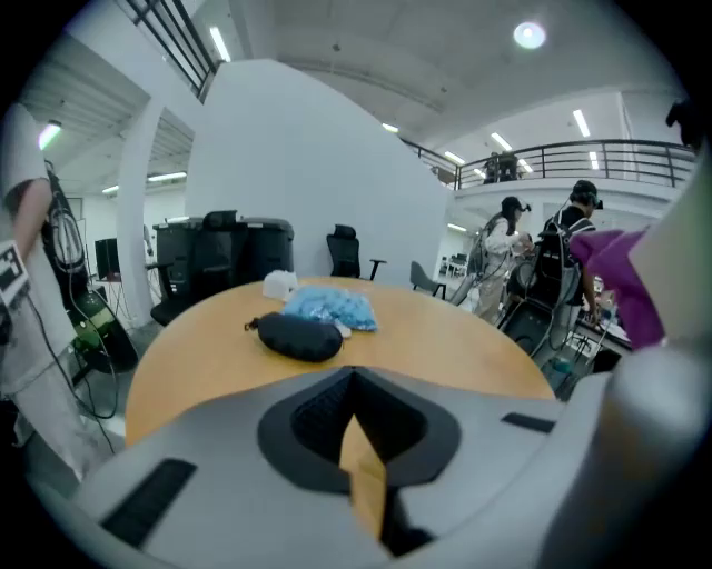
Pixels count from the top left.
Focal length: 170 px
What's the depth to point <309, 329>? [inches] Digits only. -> 11.0
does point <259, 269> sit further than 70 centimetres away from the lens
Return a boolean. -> True
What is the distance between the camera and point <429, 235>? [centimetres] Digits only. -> 271.7
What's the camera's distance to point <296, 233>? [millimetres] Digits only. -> 2058
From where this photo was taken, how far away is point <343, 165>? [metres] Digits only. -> 1.956
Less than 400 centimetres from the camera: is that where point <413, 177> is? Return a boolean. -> True
